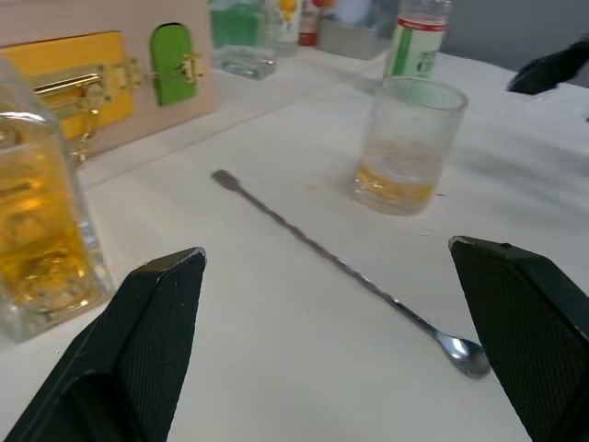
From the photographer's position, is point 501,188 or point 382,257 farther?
point 501,188

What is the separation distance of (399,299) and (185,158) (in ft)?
0.772

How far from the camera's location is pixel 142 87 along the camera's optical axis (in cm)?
33.1

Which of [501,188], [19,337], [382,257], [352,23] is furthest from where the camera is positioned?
[352,23]

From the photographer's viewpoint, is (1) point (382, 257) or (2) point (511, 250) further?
(1) point (382, 257)

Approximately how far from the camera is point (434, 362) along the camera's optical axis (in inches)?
8.01

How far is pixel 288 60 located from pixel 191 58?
27.8 cm

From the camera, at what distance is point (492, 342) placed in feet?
0.266

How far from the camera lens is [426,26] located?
1.412 ft

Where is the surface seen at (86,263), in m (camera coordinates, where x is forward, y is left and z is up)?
(0.209, 0.120, -0.025)

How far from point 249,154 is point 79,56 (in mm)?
162

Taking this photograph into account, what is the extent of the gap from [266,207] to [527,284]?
0.243m

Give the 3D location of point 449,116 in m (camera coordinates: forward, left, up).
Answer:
(0.254, -0.110, 0.073)

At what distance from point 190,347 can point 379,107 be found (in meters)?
0.234

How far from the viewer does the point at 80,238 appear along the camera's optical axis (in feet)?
0.668

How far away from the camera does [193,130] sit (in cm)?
39.1

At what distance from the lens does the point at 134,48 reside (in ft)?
1.016

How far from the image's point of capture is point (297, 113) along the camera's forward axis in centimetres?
44.8

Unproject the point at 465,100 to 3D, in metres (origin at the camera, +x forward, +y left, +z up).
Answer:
(0.270, -0.129, 0.090)

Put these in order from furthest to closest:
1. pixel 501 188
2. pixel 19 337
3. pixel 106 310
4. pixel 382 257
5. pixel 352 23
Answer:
pixel 352 23 > pixel 501 188 > pixel 382 257 > pixel 19 337 > pixel 106 310

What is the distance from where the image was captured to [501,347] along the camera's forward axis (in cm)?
7.8

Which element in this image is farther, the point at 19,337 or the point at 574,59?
the point at 574,59

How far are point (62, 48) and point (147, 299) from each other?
27.8 cm
